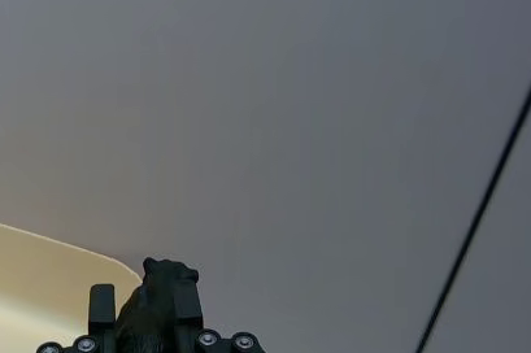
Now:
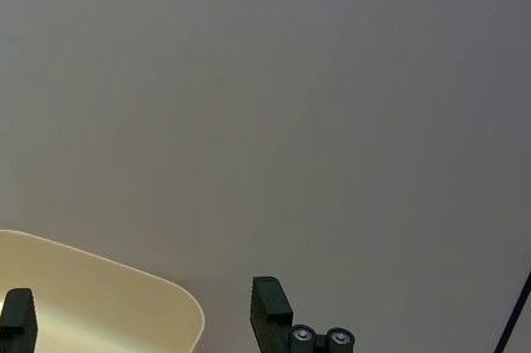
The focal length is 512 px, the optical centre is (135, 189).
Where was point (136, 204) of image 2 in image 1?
[76, 177]
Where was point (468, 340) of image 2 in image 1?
[407, 306]
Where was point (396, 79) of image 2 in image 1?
[344, 43]
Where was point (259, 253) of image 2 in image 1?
[204, 226]
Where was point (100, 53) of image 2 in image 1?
[35, 13]
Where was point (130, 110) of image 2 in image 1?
[68, 76]
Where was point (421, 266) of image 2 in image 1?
[365, 235]
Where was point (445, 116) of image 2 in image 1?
[391, 81]
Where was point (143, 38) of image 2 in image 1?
out of view
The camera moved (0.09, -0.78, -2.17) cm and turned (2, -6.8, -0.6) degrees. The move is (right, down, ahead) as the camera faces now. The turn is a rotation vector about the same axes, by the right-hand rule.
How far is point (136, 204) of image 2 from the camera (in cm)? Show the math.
Same point in image 1: (76, 177)
Lens distortion: small
With the camera's turn undone = (76, 177) rotated by (-2, 6.8, 0.6) degrees = (137, 195)
Shift in y = 195 − 204 = -9 px, too small to triangulate
Depth by eye ≈ 42.0 cm
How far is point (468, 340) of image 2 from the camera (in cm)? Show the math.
Same point in image 1: (407, 306)
Lens distortion: small
With the camera's turn undone = (407, 306) rotated by (-2, 6.8, 0.6) degrees = (492, 338)
Shift in x = 492 − 468 = 24 px
Pixels from centre = 492 − 135 = 357 px
Depth = (focal length × move right − pixels from centre × move ahead) ÷ shift = (512 × 0.09 − 357 × (-2.17)) ÷ 24 = (46.08 − (-774.69)) ÷ 24 = 820.77 ÷ 24 = 34.2 cm
